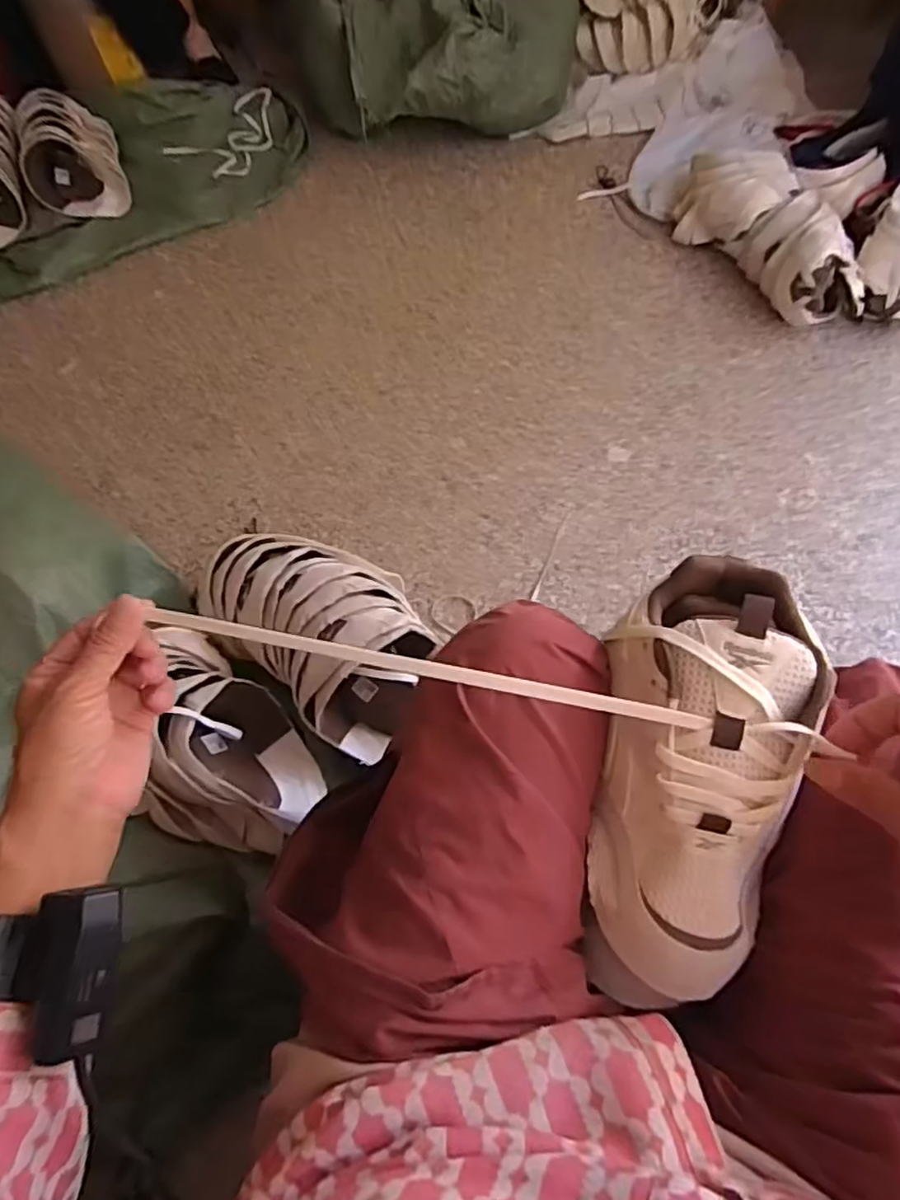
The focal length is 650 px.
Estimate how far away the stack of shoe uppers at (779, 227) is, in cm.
112.0
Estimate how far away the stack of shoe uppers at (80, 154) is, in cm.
140.2
